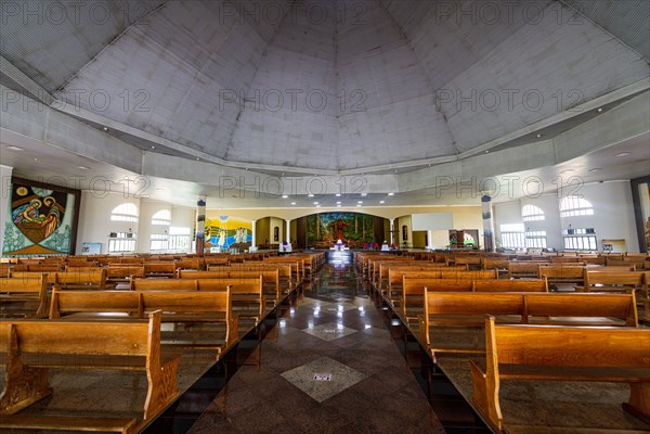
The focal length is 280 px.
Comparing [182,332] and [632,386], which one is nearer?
[632,386]

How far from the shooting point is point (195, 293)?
8.05ft

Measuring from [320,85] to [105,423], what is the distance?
12.4 m

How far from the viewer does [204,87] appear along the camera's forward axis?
10102mm

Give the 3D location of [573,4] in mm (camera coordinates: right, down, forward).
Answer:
(6257, -5330, 7062)

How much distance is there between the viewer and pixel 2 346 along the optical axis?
4.98 feet

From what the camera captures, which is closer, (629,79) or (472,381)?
(472,381)

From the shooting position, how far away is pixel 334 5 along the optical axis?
9797 millimetres

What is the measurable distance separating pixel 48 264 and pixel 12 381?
601cm

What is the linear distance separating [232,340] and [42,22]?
8.48 metres

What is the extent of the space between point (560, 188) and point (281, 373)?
57.4 ft

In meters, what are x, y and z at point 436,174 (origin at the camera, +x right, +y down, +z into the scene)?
(5.26, -2.03, 13.30)

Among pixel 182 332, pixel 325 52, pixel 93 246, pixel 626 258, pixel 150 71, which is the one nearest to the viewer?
pixel 182 332

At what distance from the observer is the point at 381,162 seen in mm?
13695

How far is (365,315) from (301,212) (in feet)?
58.2

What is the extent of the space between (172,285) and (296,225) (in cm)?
2374

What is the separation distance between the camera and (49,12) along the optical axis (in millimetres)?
6141

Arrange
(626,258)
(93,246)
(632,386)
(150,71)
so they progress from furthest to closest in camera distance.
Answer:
1. (93,246)
2. (150,71)
3. (626,258)
4. (632,386)

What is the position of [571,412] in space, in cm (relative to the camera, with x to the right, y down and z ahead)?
(146, 116, 167)

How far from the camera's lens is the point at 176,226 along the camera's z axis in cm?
2055

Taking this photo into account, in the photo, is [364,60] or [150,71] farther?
[364,60]

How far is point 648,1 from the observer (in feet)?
19.4

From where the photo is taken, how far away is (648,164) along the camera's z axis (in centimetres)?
1012
